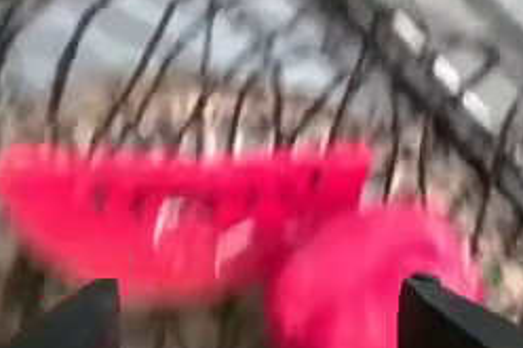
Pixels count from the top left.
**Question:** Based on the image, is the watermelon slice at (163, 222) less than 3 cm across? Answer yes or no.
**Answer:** No.

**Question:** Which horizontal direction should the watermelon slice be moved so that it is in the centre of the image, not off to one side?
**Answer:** Right.

